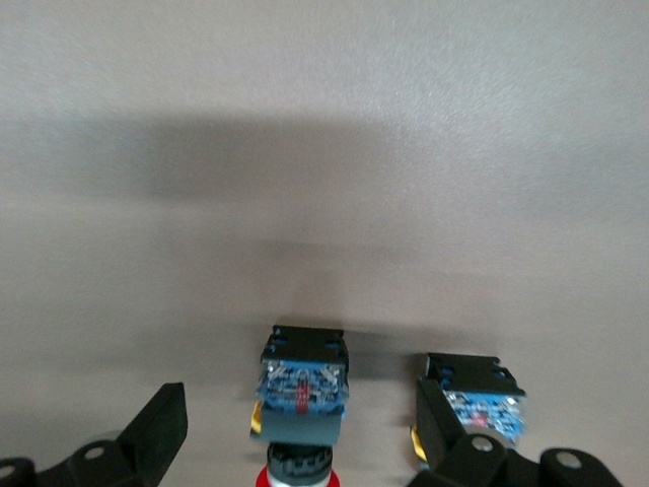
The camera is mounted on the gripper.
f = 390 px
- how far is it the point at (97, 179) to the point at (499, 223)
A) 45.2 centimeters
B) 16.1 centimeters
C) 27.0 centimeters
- B)
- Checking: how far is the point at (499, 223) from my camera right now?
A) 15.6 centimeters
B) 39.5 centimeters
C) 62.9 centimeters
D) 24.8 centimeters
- A)
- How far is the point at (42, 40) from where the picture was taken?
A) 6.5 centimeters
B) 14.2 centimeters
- B)
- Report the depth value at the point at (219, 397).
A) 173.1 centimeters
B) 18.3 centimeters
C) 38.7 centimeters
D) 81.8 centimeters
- B)
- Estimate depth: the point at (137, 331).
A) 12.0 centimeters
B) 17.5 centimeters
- B)
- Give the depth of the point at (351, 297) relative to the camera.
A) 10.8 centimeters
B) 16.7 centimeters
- B)
